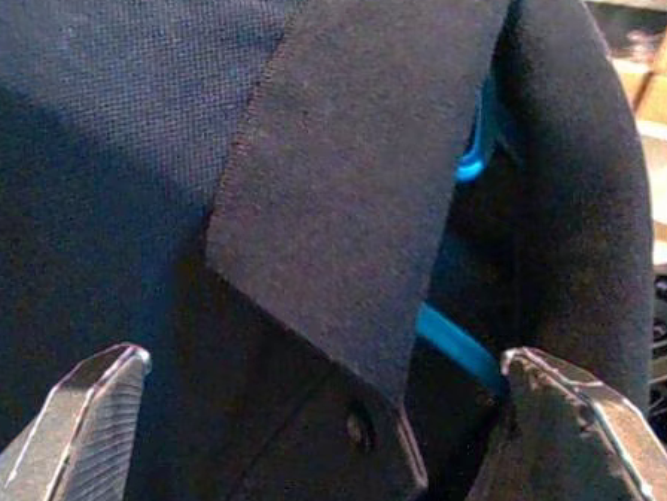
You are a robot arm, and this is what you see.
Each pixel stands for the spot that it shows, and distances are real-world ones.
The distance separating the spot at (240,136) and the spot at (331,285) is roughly 3.7 cm.
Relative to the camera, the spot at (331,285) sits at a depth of 9.4 cm.
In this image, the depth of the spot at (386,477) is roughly 10.4 cm.
